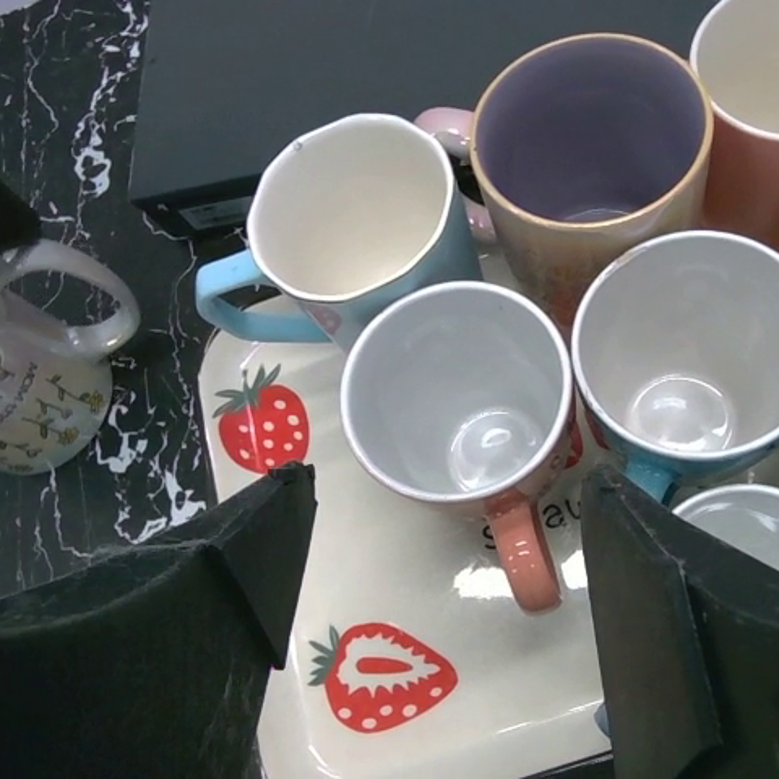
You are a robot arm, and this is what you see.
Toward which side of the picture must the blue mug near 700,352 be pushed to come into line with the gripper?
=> Left.
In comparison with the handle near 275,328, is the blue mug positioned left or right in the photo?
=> Right.
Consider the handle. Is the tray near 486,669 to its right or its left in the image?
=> Right.
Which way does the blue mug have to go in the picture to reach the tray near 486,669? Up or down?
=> Down.
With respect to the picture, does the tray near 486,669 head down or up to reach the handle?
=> Up.
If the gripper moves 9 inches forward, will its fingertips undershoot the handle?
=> No.
